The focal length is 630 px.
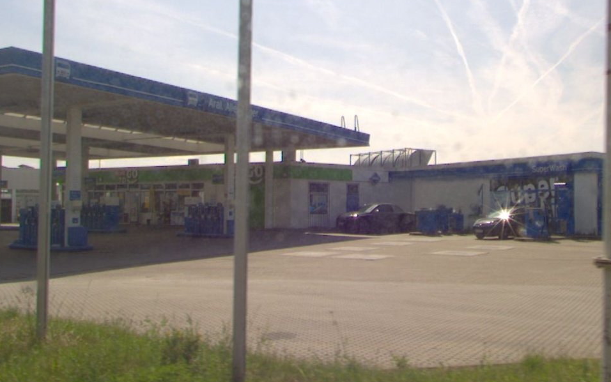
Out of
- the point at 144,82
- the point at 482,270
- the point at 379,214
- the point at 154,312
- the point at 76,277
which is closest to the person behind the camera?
the point at 154,312

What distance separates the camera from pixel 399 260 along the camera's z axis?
1842cm

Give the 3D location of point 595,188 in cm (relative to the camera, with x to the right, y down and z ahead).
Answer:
(1365, -12, 2867)

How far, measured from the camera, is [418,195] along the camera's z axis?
39.1m

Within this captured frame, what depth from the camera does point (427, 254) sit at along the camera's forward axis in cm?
2050

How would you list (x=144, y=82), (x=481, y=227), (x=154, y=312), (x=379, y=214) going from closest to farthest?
(x=154, y=312) < (x=144, y=82) < (x=481, y=227) < (x=379, y=214)

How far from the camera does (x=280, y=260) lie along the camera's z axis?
1860cm

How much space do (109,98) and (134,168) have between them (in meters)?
22.7

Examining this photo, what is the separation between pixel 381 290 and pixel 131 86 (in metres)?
12.2

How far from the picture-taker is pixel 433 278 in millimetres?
14733

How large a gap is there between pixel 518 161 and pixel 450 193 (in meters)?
5.36

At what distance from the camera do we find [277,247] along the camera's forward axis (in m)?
24.2

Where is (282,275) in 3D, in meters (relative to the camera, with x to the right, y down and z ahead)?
(-0.53, 1.95, 15.17)

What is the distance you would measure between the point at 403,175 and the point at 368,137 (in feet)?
20.1

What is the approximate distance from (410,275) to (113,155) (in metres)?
33.2

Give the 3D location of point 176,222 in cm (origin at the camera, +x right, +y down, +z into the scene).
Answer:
(-816, 195, 4058)

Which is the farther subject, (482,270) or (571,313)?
(482,270)

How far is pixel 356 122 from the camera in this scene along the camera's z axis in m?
35.3

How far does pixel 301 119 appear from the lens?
29.4 metres

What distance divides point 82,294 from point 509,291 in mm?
8358

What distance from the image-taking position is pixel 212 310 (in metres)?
10.0

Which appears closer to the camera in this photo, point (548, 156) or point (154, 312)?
point (154, 312)

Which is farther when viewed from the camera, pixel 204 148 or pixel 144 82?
pixel 204 148
